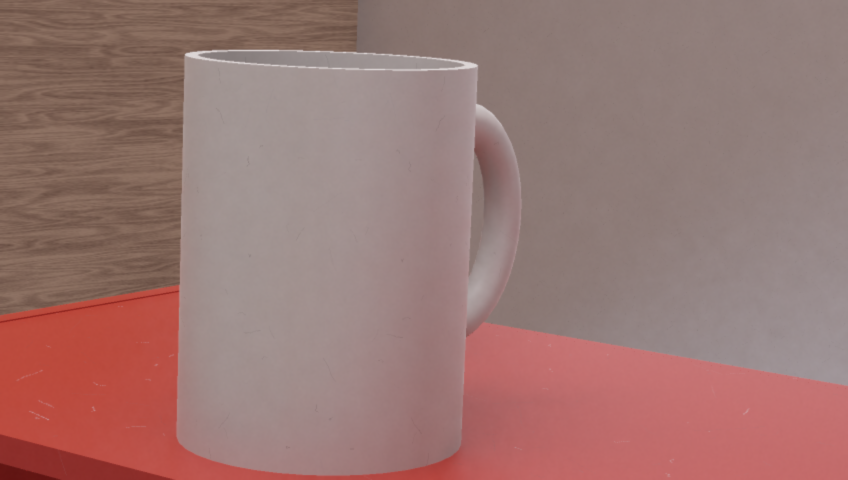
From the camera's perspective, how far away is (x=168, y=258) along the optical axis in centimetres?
396.8

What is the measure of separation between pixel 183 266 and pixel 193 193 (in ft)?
0.063

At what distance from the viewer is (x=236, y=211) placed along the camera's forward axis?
0.434 meters

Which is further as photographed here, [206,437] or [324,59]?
[324,59]

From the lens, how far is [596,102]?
3.743 m

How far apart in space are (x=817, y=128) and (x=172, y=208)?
4.416ft

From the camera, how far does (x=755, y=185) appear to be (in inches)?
137.03

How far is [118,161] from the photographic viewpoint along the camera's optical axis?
3.850 metres

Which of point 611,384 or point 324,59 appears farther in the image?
point 611,384

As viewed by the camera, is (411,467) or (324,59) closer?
(411,467)

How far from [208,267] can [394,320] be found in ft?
0.147

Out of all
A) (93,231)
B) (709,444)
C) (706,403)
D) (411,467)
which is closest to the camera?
(411,467)

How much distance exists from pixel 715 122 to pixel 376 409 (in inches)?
124.23

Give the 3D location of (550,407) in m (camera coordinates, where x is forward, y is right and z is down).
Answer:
(0.513, 0.034, 0.045)

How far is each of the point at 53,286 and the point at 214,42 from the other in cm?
61.0

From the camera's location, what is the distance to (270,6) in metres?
4.062

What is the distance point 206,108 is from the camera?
1.438 ft

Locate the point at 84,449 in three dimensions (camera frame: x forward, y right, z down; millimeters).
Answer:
(452, -80, 49)

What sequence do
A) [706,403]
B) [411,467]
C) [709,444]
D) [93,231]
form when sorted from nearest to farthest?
[411,467] < [709,444] < [706,403] < [93,231]

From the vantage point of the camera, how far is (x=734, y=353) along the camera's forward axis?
354.3cm

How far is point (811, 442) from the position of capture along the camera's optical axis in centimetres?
48.7

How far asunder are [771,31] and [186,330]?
10.097 feet

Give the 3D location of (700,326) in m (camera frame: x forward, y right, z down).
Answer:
(3.596, 0.516, 0.161)
